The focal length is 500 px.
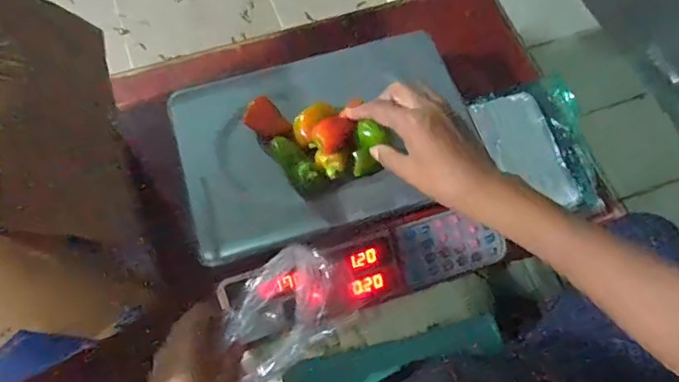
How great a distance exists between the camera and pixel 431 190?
0.420m

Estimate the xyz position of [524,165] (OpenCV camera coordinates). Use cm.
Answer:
(25.6, -3.5, 68.7)

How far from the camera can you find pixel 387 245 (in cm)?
57.8

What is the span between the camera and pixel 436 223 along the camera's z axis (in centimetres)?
57.4

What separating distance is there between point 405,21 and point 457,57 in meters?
0.092

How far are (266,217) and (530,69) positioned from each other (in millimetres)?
452

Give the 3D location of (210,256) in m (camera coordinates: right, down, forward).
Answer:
(-0.142, 0.072, 0.545)

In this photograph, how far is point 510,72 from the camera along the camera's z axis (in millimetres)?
725

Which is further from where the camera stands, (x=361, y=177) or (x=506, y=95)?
(x=506, y=95)

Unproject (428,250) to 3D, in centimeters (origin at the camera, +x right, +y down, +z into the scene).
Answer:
(10.4, 7.0, 58.2)

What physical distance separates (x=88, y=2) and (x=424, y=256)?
119.1 centimetres

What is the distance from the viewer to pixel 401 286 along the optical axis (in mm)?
590

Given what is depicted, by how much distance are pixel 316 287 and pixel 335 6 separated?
0.998m

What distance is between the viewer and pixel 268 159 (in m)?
0.571

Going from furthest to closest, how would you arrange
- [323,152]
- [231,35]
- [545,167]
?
[231,35] → [545,167] → [323,152]

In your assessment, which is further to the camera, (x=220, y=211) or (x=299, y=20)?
(x=299, y=20)

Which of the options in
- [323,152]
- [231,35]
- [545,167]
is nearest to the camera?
[323,152]

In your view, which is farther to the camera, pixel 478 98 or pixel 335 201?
pixel 478 98

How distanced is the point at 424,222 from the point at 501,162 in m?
0.196

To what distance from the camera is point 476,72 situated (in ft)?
2.392

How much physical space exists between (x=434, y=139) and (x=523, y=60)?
39.7 centimetres

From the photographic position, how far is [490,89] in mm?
730

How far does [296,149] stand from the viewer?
56.6 cm
